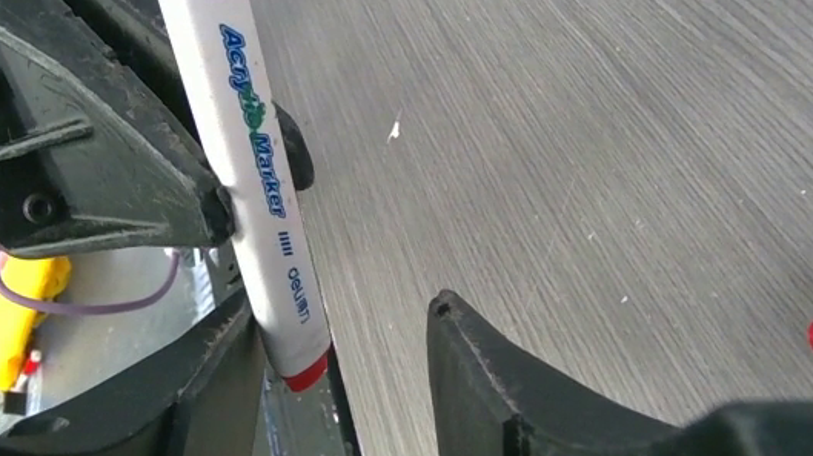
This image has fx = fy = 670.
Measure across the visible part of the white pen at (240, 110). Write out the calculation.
Actual size: about 1.2 cm
Edge pixels: (197, 122), (271, 102)
Size in pixels = sqrt((271 - 197)^2 + (122 - 102)^2) = 77 px
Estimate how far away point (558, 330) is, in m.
0.303
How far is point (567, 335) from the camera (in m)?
0.299
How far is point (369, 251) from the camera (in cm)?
41.8
